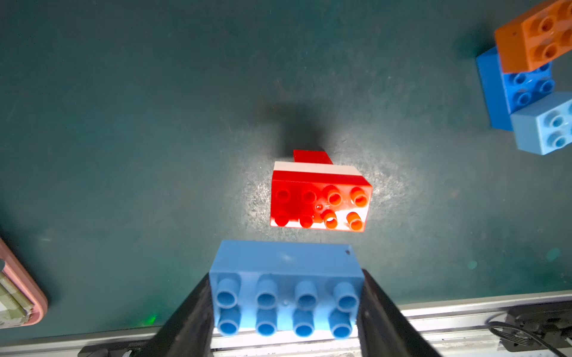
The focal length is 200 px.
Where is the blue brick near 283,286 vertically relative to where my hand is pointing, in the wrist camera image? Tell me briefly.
That's 1.6 centimetres up, gripper frame.
